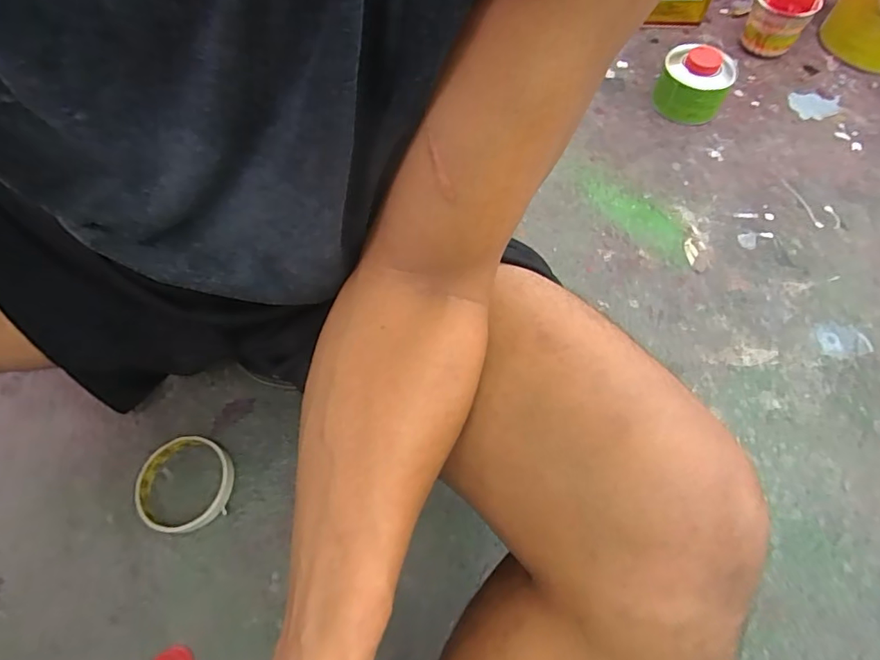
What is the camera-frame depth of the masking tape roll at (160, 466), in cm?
46.7
